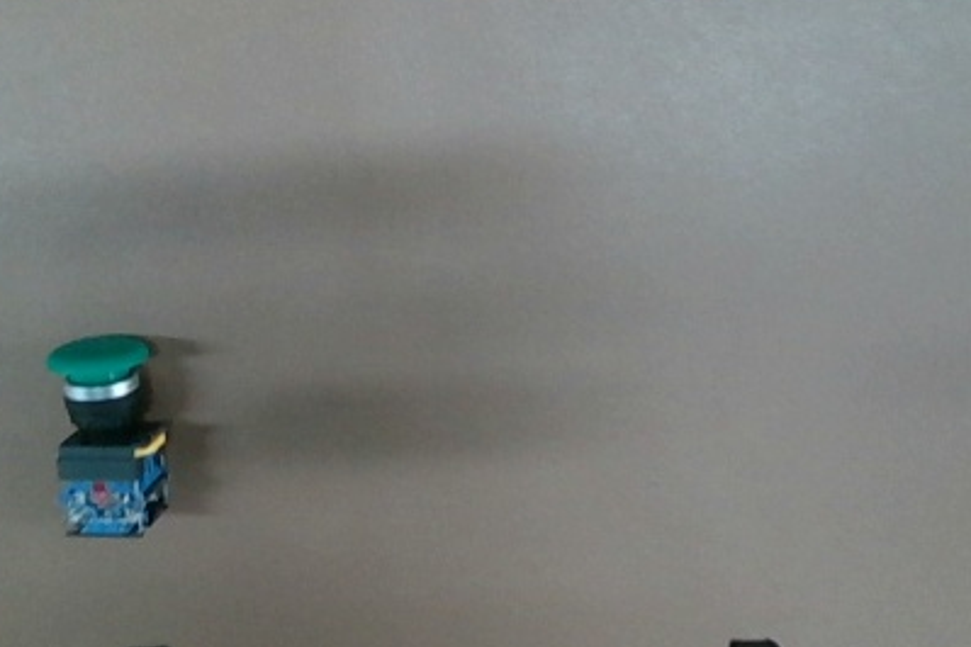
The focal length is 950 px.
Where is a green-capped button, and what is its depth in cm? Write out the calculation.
Position in the image: (100, 361)
Edges: (47, 361), (144, 361)
Size in the image = 144 − 47 = 97 px
True size ≈ 3.7 cm
Depth = focal length × true size ÷ size in the image = 950 × 3.7 ÷ 97 = 36.2 cm
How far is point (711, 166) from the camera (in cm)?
37.1
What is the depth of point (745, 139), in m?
0.368
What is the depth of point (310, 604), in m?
0.417
